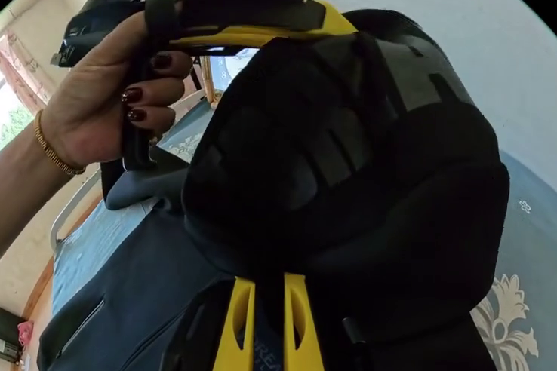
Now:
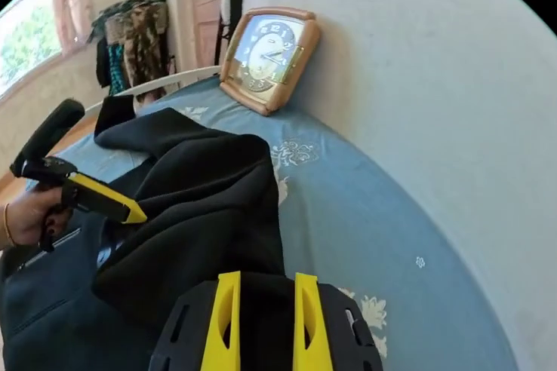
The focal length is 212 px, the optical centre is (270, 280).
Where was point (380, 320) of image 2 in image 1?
[520, 305]
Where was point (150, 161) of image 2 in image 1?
[160, 202]
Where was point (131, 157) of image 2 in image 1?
[142, 206]
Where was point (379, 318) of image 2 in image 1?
[519, 303]
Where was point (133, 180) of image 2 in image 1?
[147, 226]
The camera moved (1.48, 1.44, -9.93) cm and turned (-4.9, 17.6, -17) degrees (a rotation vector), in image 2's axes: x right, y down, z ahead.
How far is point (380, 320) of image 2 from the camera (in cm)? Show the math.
Same point in image 1: (520, 305)
Lens distortion: too large to triangulate
Depth ~ 26.7 cm
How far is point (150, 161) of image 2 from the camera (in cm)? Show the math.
Same point in image 1: (160, 202)
Lens distortion: too large to triangulate
Depth ~ 33.8 cm
